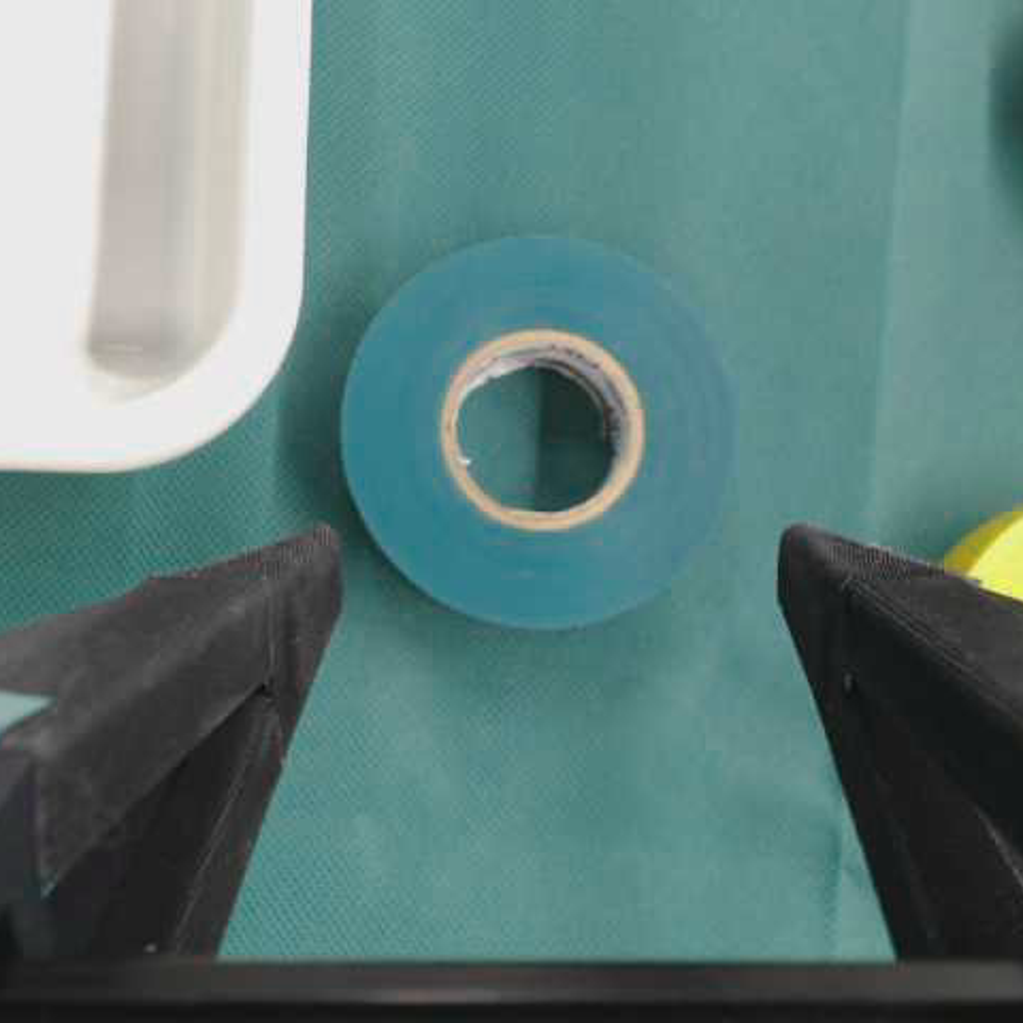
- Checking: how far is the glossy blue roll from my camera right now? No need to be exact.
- 24 centimetres
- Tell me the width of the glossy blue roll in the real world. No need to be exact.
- 7 centimetres
